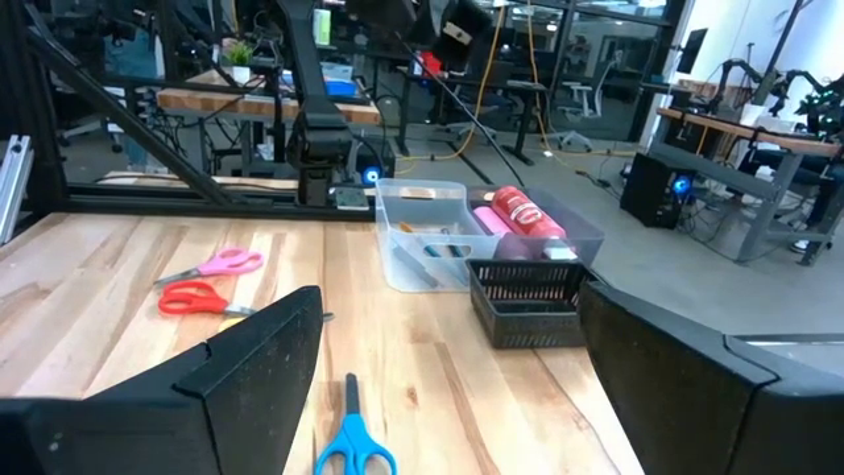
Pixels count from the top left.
Input: My fingers vs the blue scissors: how far apart, left to right (centimeters)? Format: JSON Count right as positive.
Output: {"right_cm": -6.1}
Input: Self-check: in my camera frame, up or down to aim at the blue scissors? Format: JSON
Output: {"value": "down"}
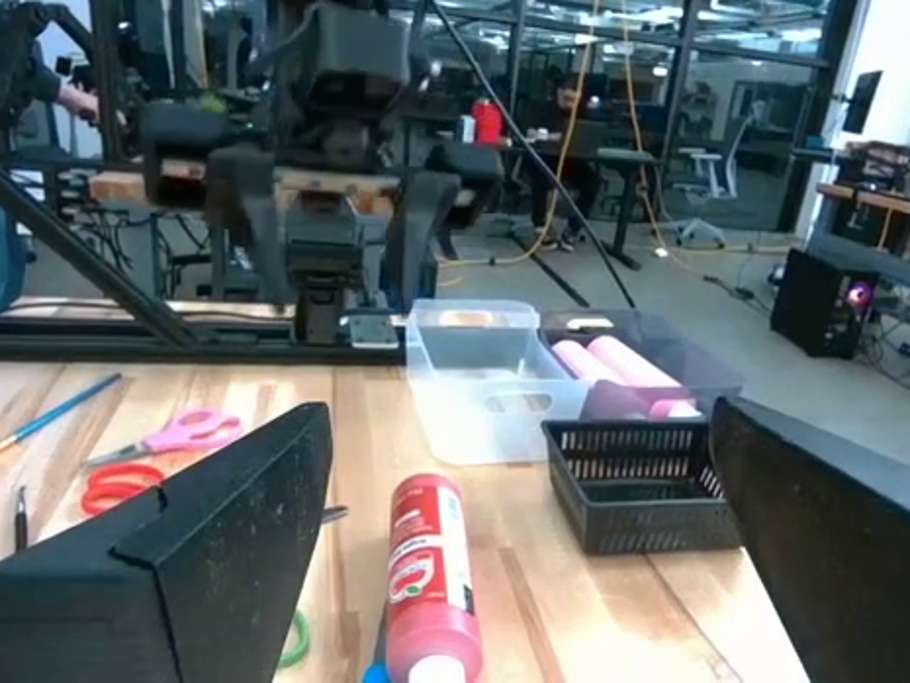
Input: My fingers vs the pink bottle at column 433, row 625: how far apart, left to right (centimeters)? Format: JSON Count right as positive.
Output: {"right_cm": -3.2}
Input: Self-check: in my camera frame, up or down to aim at the pink bottle at column 433, row 625? Format: JSON
Output: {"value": "down"}
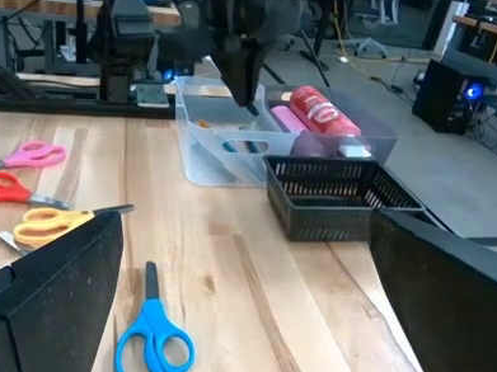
Input: My fingers vs the blue scissors: how far apart, left to right (centimeters)? Format: JSON Positive means right.
Output: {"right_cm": -6.1}
Input: Self-check: in my camera frame, up or down to aim at the blue scissors? Format: JSON
Output: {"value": "down"}
